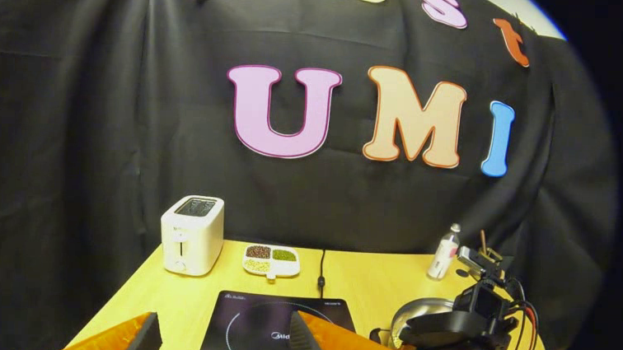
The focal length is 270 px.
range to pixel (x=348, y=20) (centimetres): 68
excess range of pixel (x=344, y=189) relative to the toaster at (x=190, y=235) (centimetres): 26
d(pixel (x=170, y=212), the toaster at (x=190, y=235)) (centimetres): 9
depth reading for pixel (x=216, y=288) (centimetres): 51
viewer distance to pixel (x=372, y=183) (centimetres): 77
